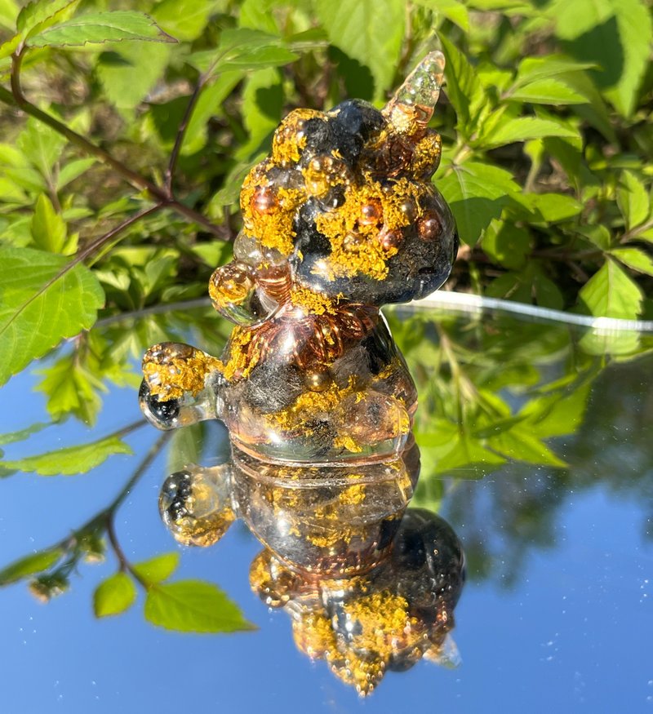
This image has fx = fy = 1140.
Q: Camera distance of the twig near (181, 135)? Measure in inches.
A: About 10.5 inches
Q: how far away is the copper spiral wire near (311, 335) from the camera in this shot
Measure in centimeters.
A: About 19.4 centimeters
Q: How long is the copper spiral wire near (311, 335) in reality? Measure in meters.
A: About 0.023 meters
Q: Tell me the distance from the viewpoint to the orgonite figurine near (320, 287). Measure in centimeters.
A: About 18.9 centimeters
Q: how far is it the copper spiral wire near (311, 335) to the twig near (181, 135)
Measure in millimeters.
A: About 94 millimeters
